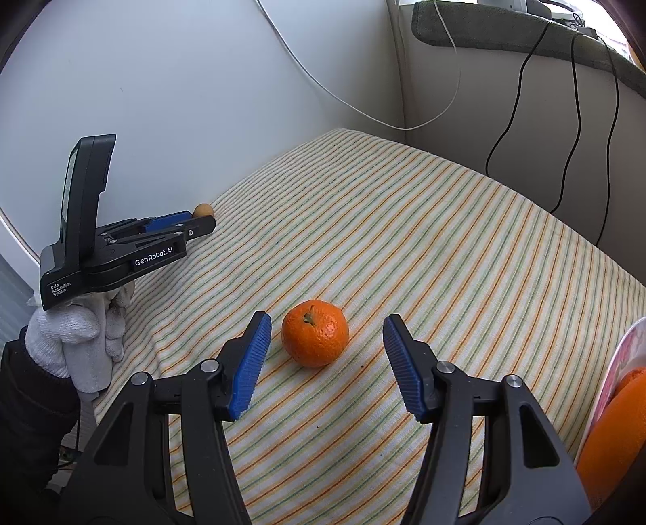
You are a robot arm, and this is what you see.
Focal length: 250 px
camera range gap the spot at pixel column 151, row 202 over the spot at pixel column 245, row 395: 6 in.
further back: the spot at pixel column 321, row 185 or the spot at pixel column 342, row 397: The spot at pixel column 321, row 185.
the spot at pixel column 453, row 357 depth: 5 in.
